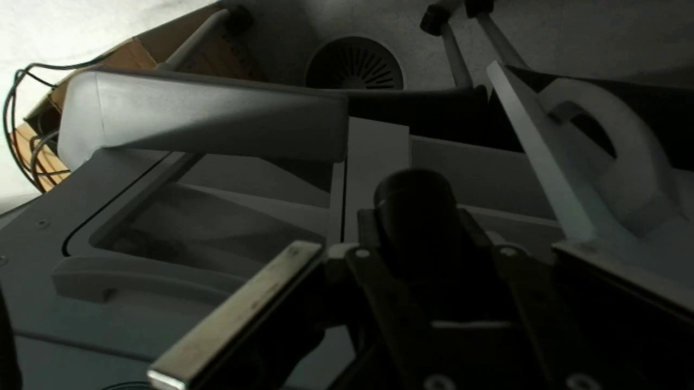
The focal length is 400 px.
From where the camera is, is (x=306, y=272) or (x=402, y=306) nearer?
(x=402, y=306)

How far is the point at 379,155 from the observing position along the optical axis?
0.371 m

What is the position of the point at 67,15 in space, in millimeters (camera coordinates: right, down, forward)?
(-686, -444, 980)

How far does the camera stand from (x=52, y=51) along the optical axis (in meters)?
1.036

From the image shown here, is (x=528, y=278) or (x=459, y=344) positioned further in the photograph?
(x=528, y=278)

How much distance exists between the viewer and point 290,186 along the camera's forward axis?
12.94 inches

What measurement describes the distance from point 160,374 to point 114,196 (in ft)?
0.778

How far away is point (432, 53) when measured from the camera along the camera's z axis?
0.899 meters

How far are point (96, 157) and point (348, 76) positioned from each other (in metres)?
0.728

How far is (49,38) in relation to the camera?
1016 mm

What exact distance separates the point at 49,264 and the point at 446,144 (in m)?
0.347

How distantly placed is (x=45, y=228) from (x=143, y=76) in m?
0.120

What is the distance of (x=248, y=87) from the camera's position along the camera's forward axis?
0.270 meters

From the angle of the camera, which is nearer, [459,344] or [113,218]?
[459,344]

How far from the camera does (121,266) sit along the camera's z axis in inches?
8.13

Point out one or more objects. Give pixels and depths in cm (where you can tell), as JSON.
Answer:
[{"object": "door", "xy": [542, 157]}, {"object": "black bottle", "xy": [415, 195], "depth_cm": 14.9}]

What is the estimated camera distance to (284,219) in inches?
11.71

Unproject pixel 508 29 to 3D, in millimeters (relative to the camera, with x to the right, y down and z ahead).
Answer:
(340, -348, 833)
